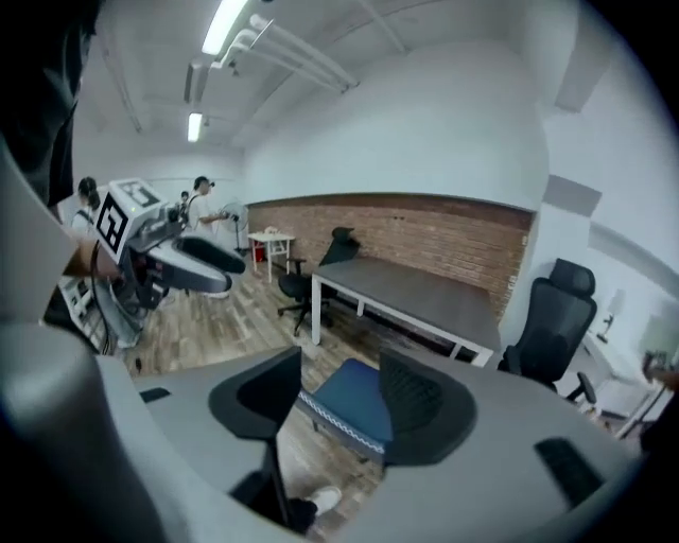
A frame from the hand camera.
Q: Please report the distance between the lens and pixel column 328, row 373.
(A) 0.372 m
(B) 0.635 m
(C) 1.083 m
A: (C) 1.083 m
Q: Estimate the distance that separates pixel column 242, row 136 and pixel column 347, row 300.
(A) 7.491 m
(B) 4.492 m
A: (B) 4.492 m
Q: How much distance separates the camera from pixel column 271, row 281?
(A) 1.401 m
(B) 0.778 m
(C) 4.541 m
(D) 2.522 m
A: (D) 2.522 m
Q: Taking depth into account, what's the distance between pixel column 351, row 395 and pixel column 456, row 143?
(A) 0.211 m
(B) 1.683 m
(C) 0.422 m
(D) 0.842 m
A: (B) 1.683 m
